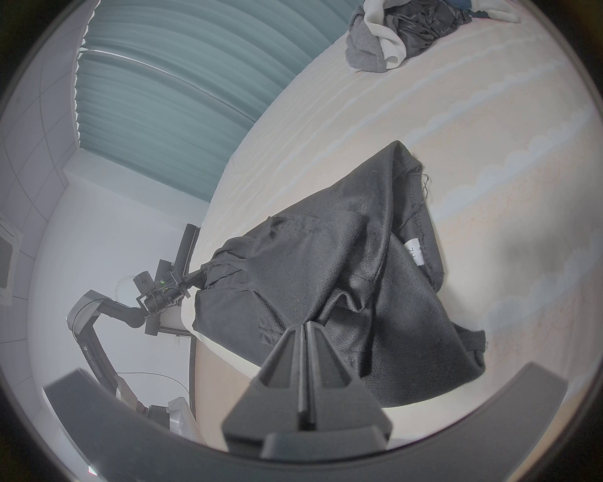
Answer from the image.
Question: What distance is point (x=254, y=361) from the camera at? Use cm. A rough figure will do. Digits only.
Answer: 17

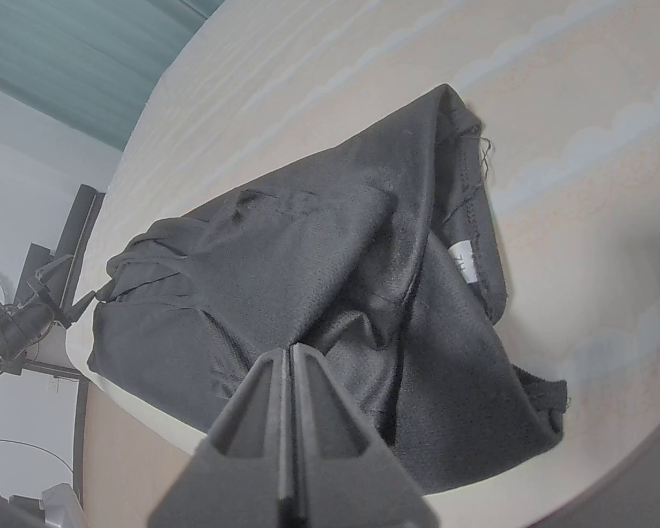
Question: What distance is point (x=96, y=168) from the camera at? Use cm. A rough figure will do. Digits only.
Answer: 180

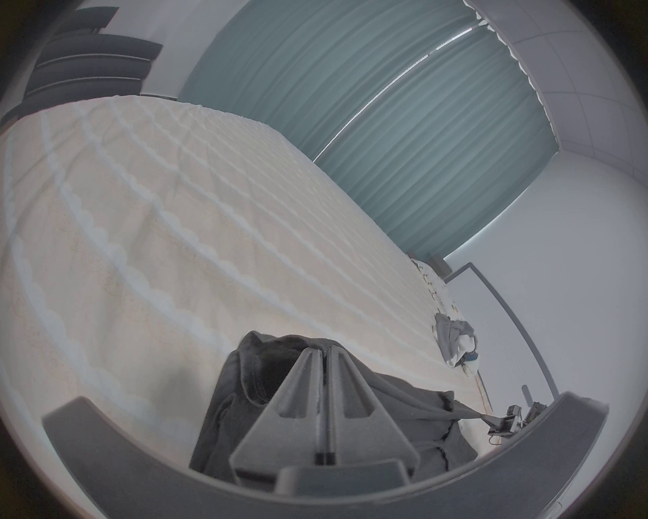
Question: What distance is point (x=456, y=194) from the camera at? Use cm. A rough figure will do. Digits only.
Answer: 139

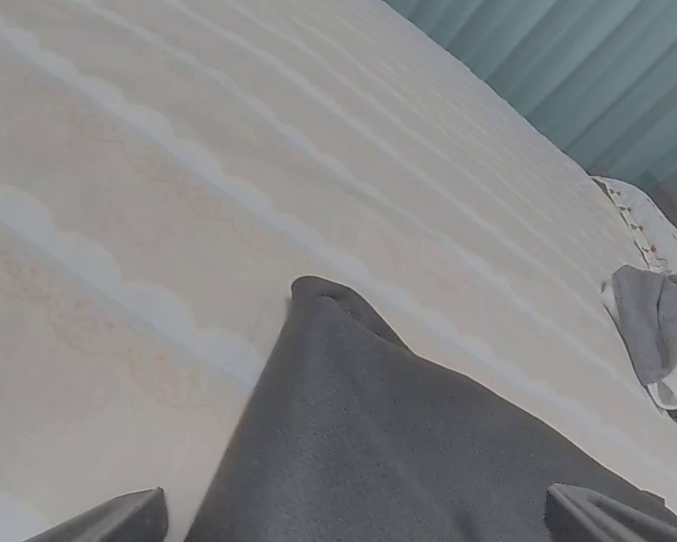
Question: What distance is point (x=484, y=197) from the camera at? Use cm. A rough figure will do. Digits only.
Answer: 38

